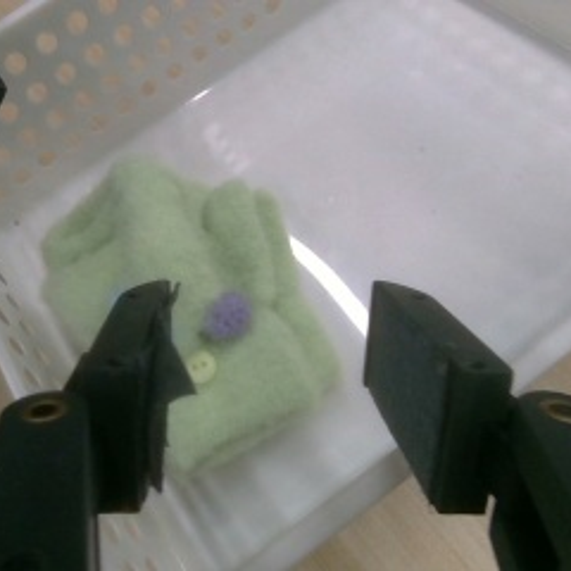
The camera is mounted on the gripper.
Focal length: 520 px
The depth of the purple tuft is 16.8 cm.
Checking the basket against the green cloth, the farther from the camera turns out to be the basket.
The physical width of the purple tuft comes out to 1.4 cm.
